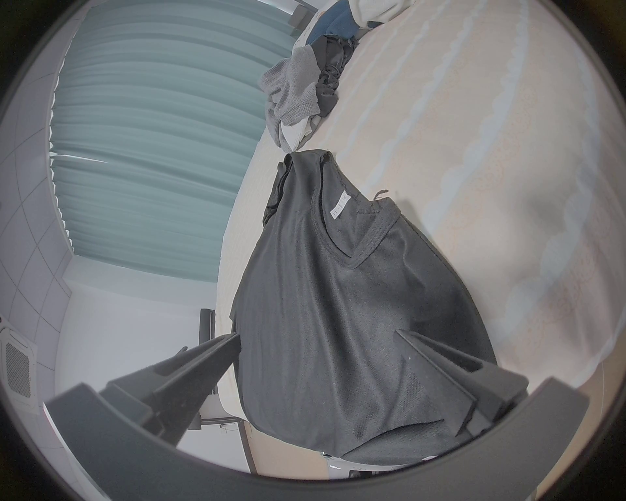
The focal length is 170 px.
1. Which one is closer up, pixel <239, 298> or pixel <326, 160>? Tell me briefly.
Pixel <326, 160>, by the look of it.
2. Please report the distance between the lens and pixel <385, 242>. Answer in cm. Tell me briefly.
12.8 centimeters, roughly.
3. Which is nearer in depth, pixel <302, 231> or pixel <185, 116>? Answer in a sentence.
That would be pixel <302, 231>.
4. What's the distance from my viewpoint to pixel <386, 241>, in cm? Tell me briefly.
12.7 centimeters or so.
